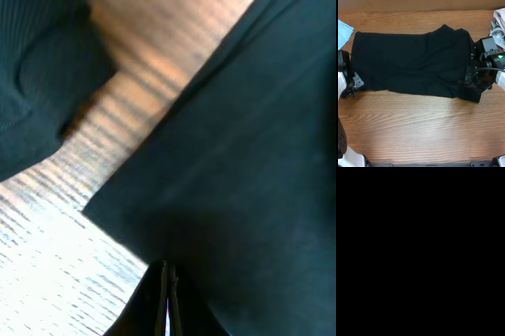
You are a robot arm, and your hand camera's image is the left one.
point (318, 57) depth value (cm) = 10.3
distance from camera to the black cloth seen at (309, 168) (cm) = 11.1
point (203, 256) distance from lens (cm) = 11.9
real distance point (113, 259) to the black cloth seen at (309, 168) (cm) = 8.2
distance from camera to point (13, 297) (cm) = 12.5
